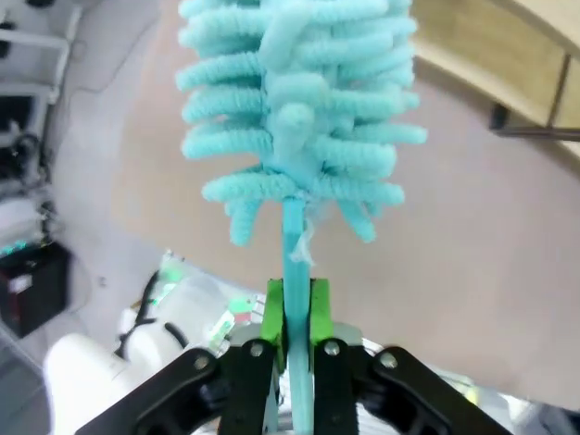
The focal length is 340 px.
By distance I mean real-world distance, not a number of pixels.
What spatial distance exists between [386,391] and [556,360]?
679 mm

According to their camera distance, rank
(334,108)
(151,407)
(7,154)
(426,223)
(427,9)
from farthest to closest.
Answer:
(7,154)
(426,223)
(427,9)
(334,108)
(151,407)

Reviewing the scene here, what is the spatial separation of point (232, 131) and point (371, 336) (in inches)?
20.25

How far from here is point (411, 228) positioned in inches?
18.99

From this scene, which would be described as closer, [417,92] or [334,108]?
[334,108]

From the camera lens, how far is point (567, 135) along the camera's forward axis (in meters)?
0.227

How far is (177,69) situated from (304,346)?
507mm

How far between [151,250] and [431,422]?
1.750 m

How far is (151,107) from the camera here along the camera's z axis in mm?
518

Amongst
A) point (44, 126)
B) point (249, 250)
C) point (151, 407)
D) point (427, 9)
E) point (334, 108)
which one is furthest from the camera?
point (44, 126)

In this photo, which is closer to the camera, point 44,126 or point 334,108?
point 334,108

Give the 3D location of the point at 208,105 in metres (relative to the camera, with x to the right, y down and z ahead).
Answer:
(-0.027, -0.038, 0.106)

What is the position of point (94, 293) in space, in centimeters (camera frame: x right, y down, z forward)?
(-124.7, 48.1, 184.3)

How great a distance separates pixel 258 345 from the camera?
0.105 meters

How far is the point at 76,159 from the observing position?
1632 mm

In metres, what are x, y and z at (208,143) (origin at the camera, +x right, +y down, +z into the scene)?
(-0.027, -0.025, 0.108)

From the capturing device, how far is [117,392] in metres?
0.394

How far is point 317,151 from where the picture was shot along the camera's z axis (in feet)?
0.324

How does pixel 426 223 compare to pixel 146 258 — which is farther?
pixel 146 258

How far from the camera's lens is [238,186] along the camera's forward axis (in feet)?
0.369

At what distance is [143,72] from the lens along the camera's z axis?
0.506 m

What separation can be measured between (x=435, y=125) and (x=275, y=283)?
1.328ft

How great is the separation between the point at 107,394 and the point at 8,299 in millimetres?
1658
